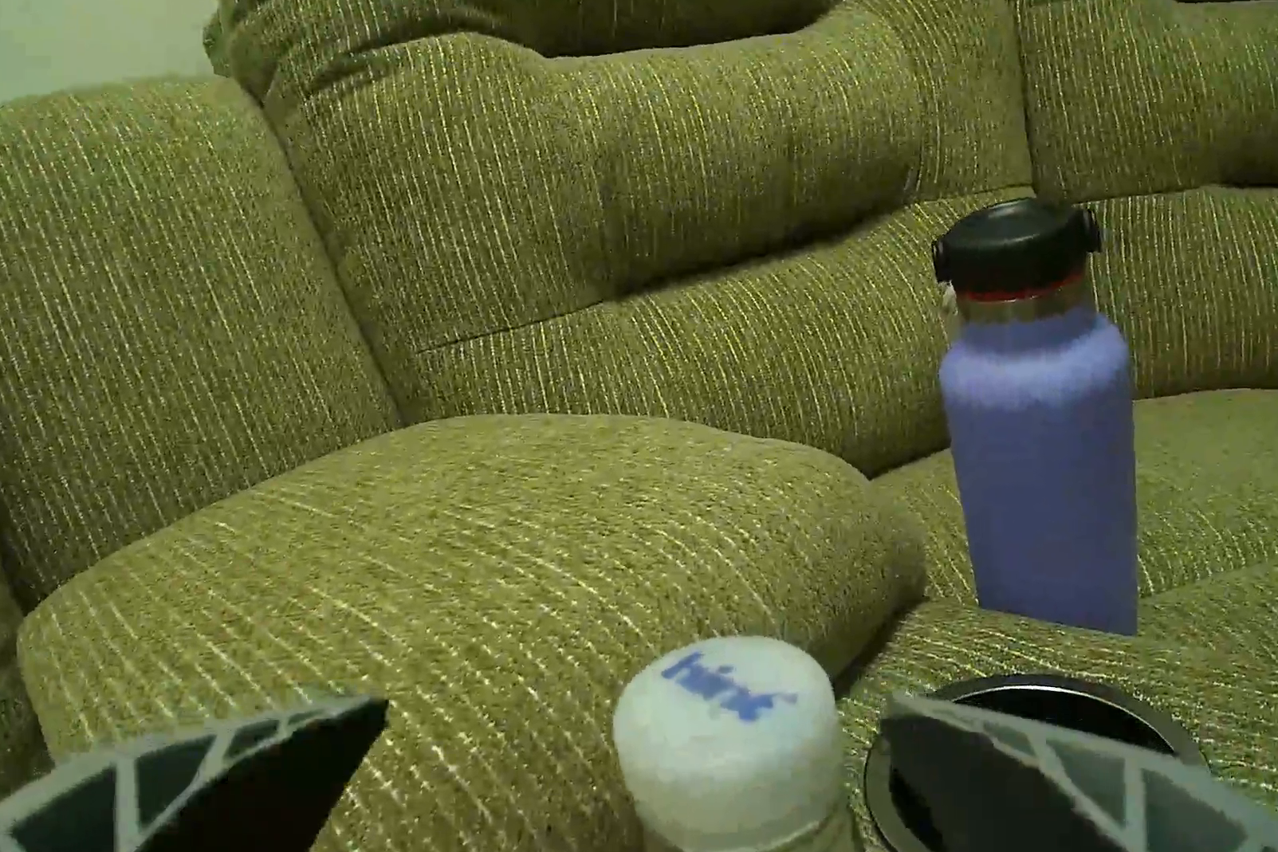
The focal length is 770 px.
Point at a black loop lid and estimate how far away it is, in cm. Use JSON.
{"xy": [1016, 246], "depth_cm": 25.5}
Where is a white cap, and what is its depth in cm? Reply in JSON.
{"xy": [726, 729], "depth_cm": 10.9}
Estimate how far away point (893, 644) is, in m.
0.319
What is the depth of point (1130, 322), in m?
0.713
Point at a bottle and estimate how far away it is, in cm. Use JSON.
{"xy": [1038, 383], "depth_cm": 27.0}
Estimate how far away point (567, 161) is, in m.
0.563
